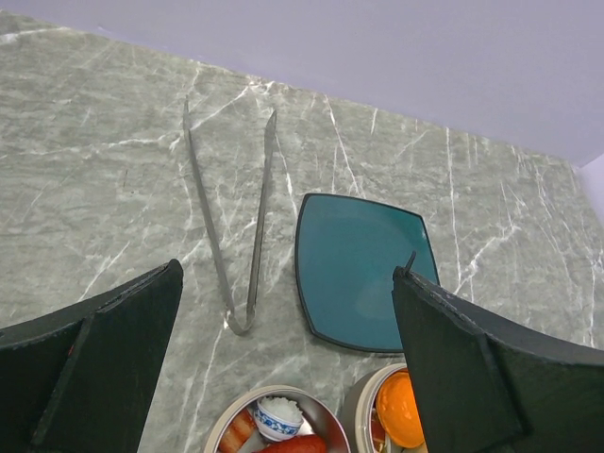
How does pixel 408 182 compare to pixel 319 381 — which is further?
pixel 408 182

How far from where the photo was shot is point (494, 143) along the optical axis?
0.691 metres

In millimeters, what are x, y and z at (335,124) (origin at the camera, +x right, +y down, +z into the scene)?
(52, -156, 548)

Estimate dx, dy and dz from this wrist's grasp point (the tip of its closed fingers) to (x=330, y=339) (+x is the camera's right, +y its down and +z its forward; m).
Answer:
(0.035, 0.091, 0.213)

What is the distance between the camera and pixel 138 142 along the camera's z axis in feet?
1.346

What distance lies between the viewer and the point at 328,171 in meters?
0.498

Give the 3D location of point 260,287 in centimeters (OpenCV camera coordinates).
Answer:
(-4.1, 6.1, 38.4)

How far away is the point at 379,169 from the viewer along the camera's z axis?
1.767ft

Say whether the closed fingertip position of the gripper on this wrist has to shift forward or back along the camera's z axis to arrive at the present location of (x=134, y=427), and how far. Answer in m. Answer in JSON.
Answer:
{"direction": "back", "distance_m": 0.040}

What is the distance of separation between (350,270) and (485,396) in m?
0.345

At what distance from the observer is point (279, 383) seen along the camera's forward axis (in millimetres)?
346

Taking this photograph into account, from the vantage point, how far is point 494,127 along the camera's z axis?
674mm

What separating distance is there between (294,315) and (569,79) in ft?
1.934

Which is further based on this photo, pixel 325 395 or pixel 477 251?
pixel 477 251

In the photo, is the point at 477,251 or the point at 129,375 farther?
the point at 477,251

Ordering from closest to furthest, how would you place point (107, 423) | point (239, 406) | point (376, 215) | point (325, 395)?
1. point (107, 423)
2. point (239, 406)
3. point (325, 395)
4. point (376, 215)

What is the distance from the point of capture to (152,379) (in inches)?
4.80

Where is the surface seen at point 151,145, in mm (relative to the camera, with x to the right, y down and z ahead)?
(-169, -94, 416)

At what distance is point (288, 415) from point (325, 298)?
0.125 m

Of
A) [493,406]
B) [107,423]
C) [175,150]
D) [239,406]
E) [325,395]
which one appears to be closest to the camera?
[493,406]

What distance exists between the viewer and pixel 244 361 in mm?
343

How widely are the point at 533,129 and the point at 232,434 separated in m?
0.722

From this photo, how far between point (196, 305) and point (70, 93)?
0.280 m

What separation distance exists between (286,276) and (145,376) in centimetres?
28.6

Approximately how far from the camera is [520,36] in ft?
1.698

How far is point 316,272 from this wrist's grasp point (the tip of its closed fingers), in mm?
251

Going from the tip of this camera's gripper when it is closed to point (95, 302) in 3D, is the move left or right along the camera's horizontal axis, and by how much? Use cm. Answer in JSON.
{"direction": "left", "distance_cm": 5.0}
